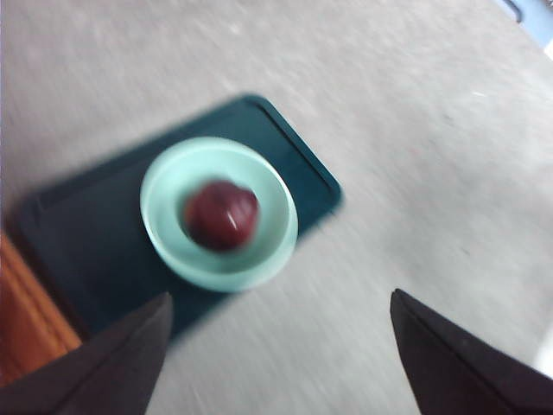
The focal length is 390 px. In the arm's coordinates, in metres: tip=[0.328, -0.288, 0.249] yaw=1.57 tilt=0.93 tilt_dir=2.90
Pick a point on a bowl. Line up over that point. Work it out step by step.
Bowl: at (194, 162)
Spot straight below the gripper: (201, 386)
Offset right in the picture ≈ -0.029 m
Offset up in the picture ≈ 0.174 m
Picture right, in the arm's axes = (cos(yaw), sin(yaw)) = (cos(1.57), sin(1.57)) = (0.001, 1.000)
Picture up, in the arm's axes = (-sin(yaw), cos(yaw)) = (-1.000, 0.001)
Move = offset right × picture right + offset up × picture up = -0.029 × (0.001, 1.000) + 0.174 × (-1.000, 0.001) = (-0.174, -0.029) m
New position = tip + move = (0.328, -0.288) + (-0.174, -0.029) = (0.154, -0.317) m
Length of the move = √((-0.174)² + (-0.029)²) = 0.176 m
Already lined up (within 0.02 m)? 0.176 ≥ 0.02, so no
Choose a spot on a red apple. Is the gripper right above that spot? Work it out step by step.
Red apple: at (221, 212)
Spot straight below the gripper: (201, 386)
Offset right in the picture ≈ -0.003 m
Offset up in the picture ≈ 0.122 m
Picture right, in the arm's axes = (cos(yaw), sin(yaw)) = (cos(1.57), sin(1.57)) = (0.001, 1.000)
Picture up, in the arm's axes = (-sin(yaw), cos(yaw)) = (-1.000, 0.001)
Move = offset right × picture right + offset up × picture up = -0.003 × (0.001, 1.000) + 0.122 × (-1.000, 0.001) = (-0.122, -0.003) m
New position = tip + move = (0.328, -0.288) + (-0.122, -0.003) = (0.206, -0.291) m
Length of the move = √((-0.122)² + (-0.003)²) = 0.122 m
Lined up (within 0.02 m)? 0.122 ≥ 0.02, so no
